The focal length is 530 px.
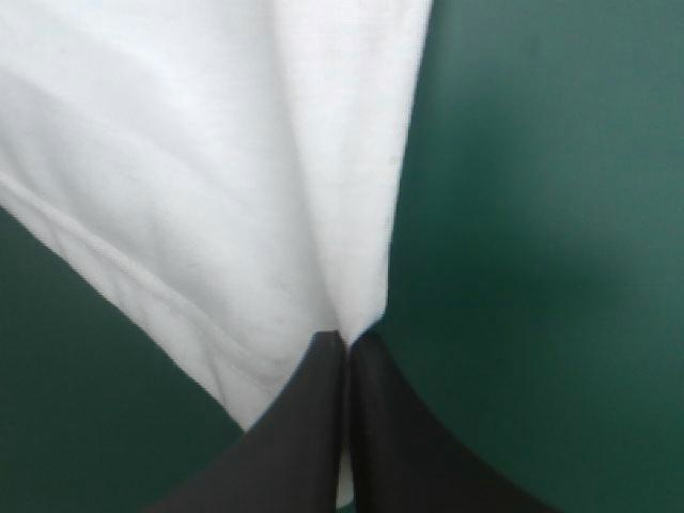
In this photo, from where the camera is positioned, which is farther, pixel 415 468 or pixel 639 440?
pixel 639 440

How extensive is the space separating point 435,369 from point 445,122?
0.073 m

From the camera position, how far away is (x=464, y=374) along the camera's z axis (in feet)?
0.519

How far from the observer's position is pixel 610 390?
15.0 cm

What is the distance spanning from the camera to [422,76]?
0.145m

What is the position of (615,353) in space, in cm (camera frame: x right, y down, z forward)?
(7.6, 3.4, 14.8)

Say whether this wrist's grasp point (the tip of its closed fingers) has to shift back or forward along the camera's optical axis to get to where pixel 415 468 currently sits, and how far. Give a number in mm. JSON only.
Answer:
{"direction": "back", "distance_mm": 54}

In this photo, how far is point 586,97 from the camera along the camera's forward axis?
0.446 ft

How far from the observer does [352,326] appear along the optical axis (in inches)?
5.27

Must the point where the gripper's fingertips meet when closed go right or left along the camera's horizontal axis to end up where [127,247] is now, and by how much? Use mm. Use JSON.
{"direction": "left", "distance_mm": 68}

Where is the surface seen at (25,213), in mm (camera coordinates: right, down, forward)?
(-105, -6, 178)

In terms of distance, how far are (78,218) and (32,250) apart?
2.6 centimetres

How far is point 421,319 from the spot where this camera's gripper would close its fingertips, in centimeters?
4.2

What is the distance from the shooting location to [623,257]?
0.465 feet

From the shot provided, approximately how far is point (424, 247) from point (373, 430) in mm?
81

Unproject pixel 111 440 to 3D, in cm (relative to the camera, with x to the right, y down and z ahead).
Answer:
(-8.1, 7.4, 18.8)

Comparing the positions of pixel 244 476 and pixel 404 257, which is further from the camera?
pixel 404 257

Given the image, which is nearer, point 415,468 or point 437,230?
point 415,468

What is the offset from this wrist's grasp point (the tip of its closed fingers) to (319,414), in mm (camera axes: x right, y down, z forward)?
(-5, -3, -39)

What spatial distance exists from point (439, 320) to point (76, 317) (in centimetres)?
12.2

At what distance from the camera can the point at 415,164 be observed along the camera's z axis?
0.494ft

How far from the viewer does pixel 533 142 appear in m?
0.141

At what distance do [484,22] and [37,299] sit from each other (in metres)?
0.168

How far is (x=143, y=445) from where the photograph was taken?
7.29 inches

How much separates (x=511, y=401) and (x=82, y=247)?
0.142 meters
